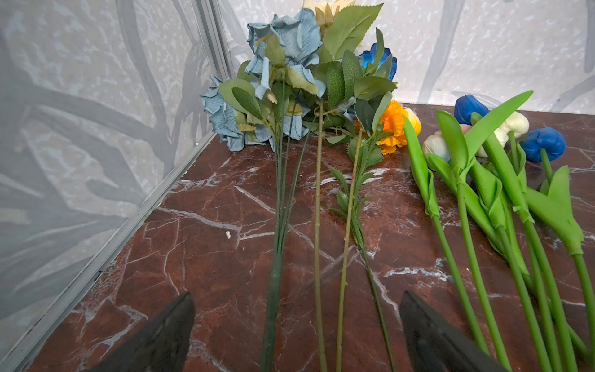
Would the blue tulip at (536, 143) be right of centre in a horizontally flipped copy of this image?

no

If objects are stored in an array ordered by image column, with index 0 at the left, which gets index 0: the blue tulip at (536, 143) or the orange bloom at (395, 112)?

the orange bloom

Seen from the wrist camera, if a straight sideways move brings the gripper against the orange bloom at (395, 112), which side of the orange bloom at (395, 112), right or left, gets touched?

left

